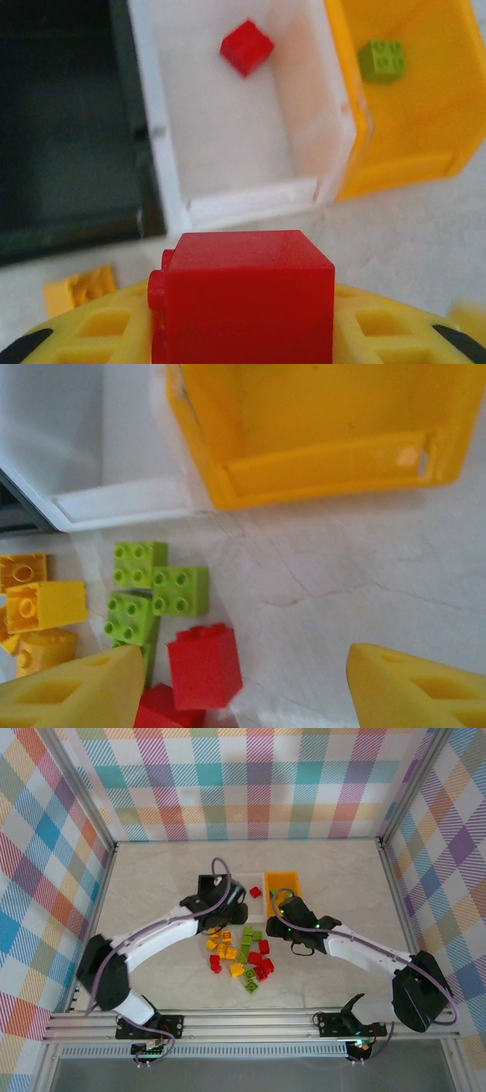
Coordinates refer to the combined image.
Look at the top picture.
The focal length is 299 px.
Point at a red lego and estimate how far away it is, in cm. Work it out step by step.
Pixel: (246, 47)
Endpoints: (230, 63), (261, 32)
Size in the image = √((261 - 230)² + (63 - 32)²) = 44 px
Real size ≈ 3.5 cm
Distance from the camera = focal length · real size / size in the image = 299 · 3.5 / 44 = 23.8 cm
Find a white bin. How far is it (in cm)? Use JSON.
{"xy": [243, 200], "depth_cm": 19.8}
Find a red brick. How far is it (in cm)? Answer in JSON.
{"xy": [243, 296], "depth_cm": 5.9}
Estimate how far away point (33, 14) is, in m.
0.21
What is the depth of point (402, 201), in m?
0.27
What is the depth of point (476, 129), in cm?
22.0
